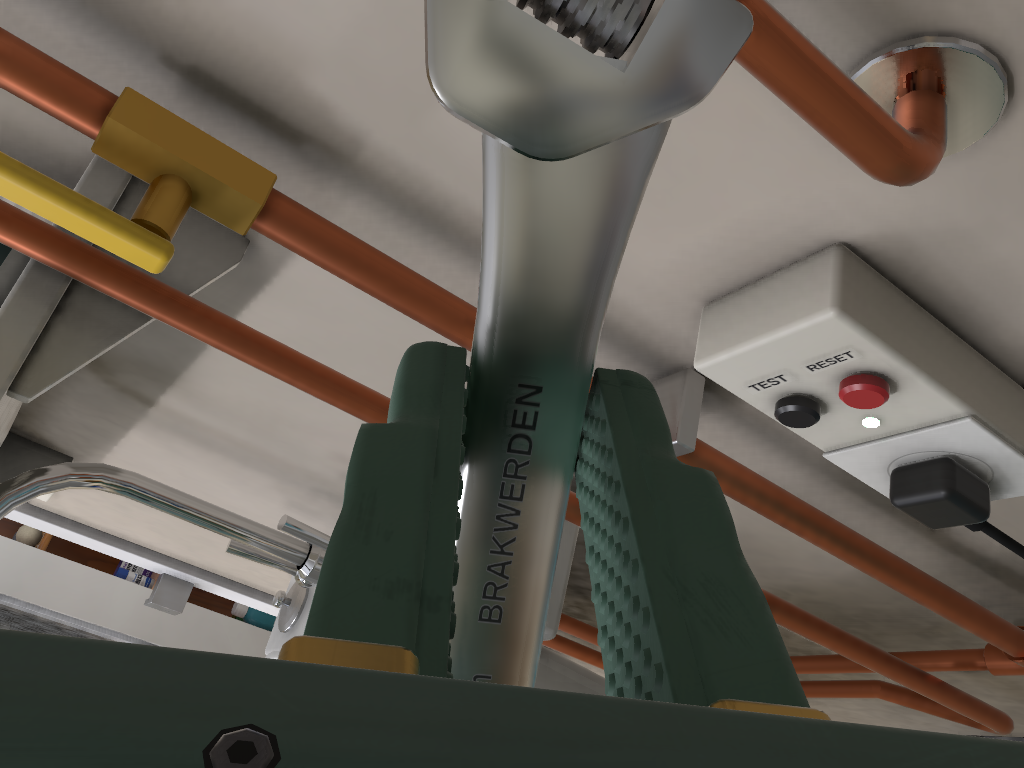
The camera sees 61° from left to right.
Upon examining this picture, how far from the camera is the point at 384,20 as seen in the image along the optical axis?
0.343 meters

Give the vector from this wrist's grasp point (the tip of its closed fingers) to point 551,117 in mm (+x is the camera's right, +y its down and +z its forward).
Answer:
(4, -43, -23)

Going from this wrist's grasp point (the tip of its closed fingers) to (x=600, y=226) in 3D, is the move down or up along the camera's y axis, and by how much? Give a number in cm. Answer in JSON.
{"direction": "up", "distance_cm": 2.9}

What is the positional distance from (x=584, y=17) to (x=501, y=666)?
0.360 feet

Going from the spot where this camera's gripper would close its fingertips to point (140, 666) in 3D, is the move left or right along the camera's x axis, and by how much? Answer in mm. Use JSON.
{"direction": "left", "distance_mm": 28}

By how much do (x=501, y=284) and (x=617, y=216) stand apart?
0.069 feet

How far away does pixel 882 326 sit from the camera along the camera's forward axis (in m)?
0.387

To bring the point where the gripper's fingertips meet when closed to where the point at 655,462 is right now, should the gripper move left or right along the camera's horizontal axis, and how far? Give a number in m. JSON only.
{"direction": "right", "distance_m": 0.018}

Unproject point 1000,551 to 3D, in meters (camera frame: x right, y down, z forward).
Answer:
(0.350, 0.120, 0.625)

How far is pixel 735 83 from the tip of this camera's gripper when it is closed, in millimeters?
228

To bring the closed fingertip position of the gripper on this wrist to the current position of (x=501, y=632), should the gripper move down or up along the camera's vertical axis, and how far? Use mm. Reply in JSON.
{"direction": "down", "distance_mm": 41}

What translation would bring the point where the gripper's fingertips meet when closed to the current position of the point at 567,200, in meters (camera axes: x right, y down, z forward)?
(0.007, -0.032, -0.017)

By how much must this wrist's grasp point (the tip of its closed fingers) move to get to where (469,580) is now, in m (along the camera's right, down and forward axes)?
(-0.009, 0.031, 0.000)

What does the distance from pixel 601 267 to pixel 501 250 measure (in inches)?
0.64

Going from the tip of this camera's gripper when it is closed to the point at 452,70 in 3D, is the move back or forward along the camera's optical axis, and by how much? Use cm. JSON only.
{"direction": "back", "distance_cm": 2.6}

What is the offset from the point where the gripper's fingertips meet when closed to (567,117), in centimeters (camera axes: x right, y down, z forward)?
(0.7, -4.3, -2.3)

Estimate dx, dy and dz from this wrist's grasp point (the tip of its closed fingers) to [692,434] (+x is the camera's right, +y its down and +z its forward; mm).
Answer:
(100, 25, 341)

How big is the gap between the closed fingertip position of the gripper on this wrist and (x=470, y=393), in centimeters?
1.2

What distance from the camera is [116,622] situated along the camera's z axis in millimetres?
2215

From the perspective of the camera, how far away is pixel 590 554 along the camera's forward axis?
0.129 metres
